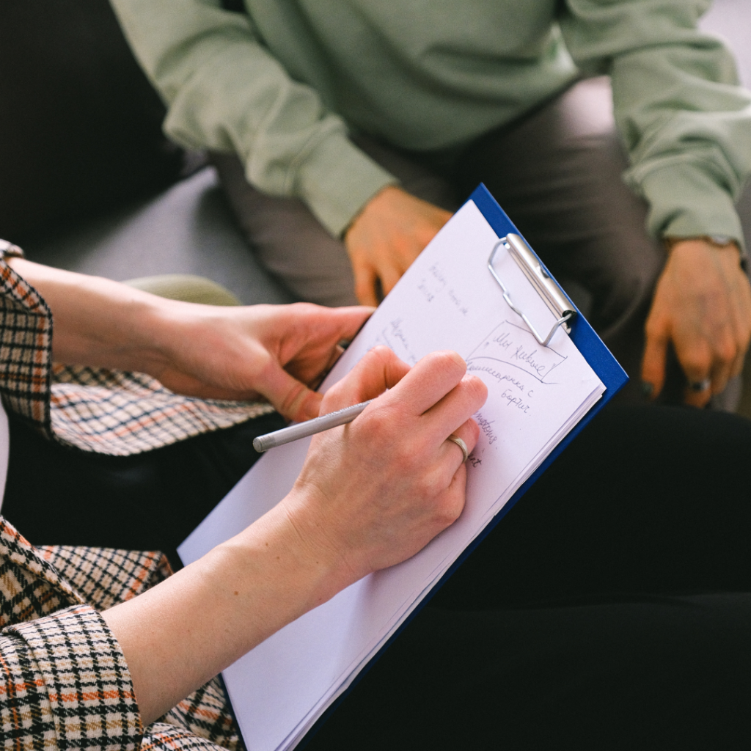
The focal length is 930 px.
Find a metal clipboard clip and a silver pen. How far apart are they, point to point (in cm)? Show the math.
Metal clipboard clip: at (537, 283), depth ≈ 62.2 cm
Silver pen: at (309, 427), depth ≈ 61.3 cm
Difference in the image plane ≈ 17.9 cm
Depth difference = 62.2 - 61.3 = 0.9 cm
Total distance = sqrt(difference in the image plane^2 + depth difference^2) = sqrt(17.9^2 + 0.9^2) = 17.9 cm
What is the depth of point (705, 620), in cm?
64.9
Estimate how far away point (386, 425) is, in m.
0.609
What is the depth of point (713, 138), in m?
0.933
